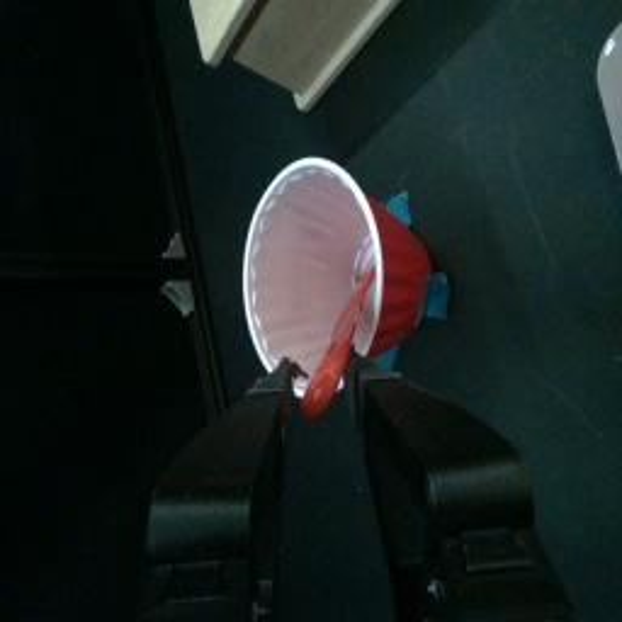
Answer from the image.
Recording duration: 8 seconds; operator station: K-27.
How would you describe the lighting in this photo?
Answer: Dim, with dark surroundings.
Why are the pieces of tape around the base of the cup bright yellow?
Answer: The pieces of tape around the base of the cup are not yellow; they are blue.
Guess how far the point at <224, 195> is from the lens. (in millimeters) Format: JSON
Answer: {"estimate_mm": 416}
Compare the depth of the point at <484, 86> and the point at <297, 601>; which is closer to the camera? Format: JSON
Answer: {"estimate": "point at <484, 86>"}
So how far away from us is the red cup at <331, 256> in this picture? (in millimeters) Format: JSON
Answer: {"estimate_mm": 279}
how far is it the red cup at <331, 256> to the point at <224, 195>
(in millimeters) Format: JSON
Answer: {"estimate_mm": 187}
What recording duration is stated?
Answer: 8 seconds
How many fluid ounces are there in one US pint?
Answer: There are 16 US fluid ounces in one US pint.
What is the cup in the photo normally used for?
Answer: It is normally used for holding beverages to drink.
